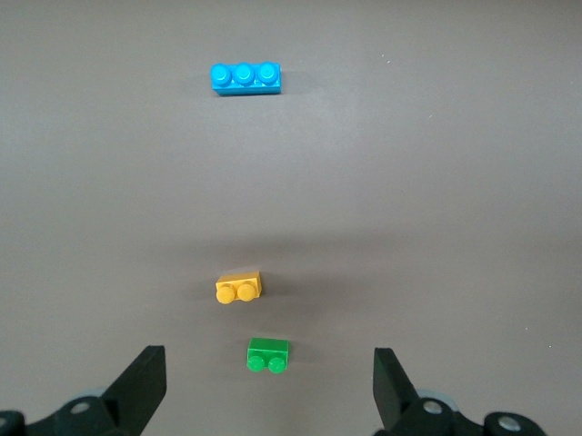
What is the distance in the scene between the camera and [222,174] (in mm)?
536

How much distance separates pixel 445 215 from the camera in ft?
1.794

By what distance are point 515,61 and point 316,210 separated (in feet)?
1.189

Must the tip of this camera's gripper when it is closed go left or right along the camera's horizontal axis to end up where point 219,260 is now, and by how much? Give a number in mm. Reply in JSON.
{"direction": "left", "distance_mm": 107}

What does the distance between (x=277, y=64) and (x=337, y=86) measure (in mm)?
101

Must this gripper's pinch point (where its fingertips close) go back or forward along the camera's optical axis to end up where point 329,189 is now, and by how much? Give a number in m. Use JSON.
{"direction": "forward", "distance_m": 0.376}

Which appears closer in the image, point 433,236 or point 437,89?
point 437,89

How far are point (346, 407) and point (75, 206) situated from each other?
55.2 centimetres

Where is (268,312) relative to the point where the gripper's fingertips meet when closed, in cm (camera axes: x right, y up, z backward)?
(-3.0, -8.6, -40.8)

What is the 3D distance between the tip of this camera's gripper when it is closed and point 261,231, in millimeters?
391

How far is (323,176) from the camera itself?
1.762 ft

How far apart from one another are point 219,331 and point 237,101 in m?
0.366

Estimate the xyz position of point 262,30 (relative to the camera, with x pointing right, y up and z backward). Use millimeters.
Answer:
(-45, 276, -503)

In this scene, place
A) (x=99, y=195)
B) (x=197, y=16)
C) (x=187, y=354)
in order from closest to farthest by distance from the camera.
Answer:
(x=197, y=16)
(x=99, y=195)
(x=187, y=354)

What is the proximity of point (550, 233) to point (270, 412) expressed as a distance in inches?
21.43

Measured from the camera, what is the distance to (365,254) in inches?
21.91

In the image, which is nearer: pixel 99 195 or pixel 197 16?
pixel 197 16

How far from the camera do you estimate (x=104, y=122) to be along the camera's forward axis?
20.60 inches

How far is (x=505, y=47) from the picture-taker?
50.8 centimetres

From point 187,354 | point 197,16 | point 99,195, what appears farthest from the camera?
point 187,354

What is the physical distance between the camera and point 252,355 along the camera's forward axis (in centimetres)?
53.9

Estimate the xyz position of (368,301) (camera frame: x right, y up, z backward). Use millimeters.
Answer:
(121, -128, -569)

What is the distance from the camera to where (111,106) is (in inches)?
20.47

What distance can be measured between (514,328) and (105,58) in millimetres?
765

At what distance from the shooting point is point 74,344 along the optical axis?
58.2 cm

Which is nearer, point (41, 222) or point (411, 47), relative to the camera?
point (411, 47)

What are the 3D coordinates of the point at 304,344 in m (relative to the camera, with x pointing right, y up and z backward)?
(0.017, -0.203, -0.581)
